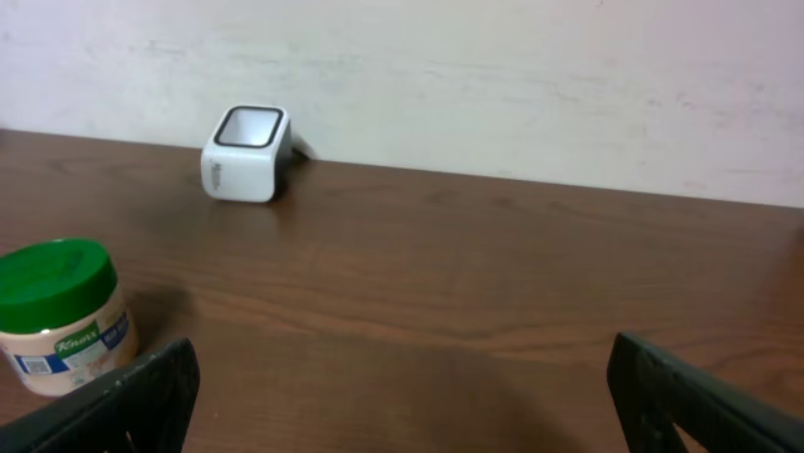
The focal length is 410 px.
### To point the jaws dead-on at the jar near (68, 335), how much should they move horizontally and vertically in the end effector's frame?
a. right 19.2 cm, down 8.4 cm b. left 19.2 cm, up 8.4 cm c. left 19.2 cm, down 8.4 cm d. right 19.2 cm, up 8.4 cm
c

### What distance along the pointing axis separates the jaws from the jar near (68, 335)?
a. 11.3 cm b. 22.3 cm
a

